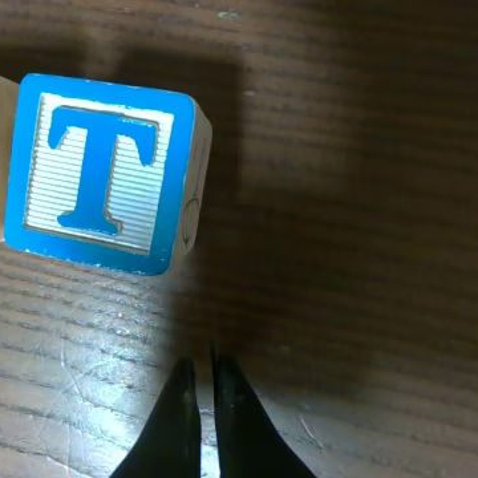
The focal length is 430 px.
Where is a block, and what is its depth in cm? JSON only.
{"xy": [112, 140], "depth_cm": 7.0}
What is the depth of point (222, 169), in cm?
9.8
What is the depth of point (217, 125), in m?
0.097
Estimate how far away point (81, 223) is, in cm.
7.2
